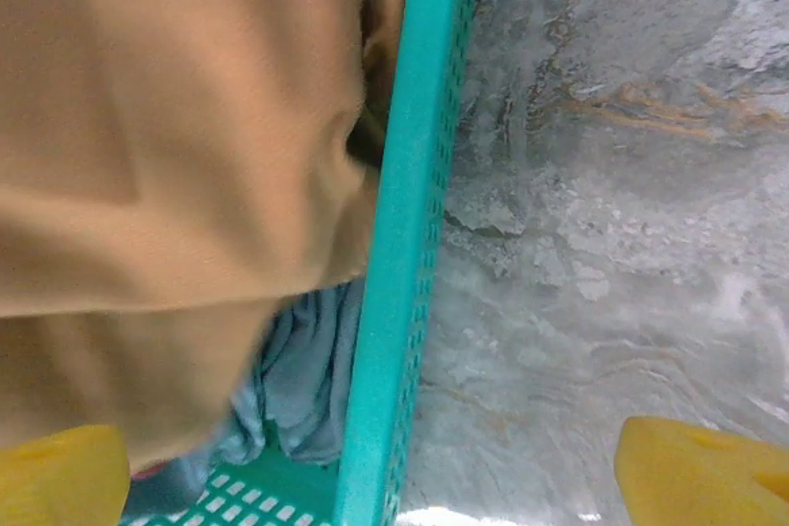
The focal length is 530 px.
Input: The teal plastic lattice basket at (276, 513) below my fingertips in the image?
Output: Yes.
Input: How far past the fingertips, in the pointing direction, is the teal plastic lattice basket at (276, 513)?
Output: That'd be 10 centimeters.
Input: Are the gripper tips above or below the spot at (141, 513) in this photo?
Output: The gripper tips appear above the spot at (141, 513) in the photo.
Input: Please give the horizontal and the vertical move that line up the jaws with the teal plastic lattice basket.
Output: 4 centimeters left and 14 centimeters down.
